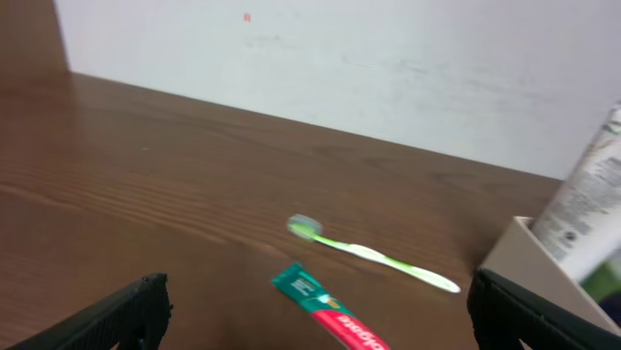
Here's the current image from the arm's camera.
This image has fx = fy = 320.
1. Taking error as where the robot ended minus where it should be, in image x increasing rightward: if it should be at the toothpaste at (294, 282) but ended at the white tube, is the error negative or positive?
positive
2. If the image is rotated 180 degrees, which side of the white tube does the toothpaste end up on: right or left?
right
